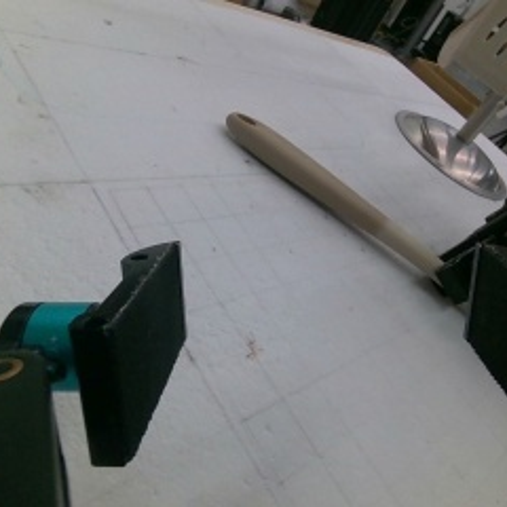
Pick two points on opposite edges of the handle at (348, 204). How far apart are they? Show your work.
Physical size ≈ 16.1 cm
Opposite edges: (227, 116), (435, 268)
Size in the image = sqrt((435 - 227)^2 + (268 - 116)^2) = 258 px
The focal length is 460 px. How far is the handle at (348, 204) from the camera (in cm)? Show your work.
Distance from the camera = focal length * physical size / size in the image = 460 * 16.1 / 258 = 28.7 cm
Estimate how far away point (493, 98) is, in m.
0.466
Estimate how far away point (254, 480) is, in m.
0.146
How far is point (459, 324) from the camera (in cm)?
27.2
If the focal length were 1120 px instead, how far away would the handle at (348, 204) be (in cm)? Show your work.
Distance from the camera = focal length * physical size / size in the image = 1120 * 16.1 / 258 = 69.9 cm
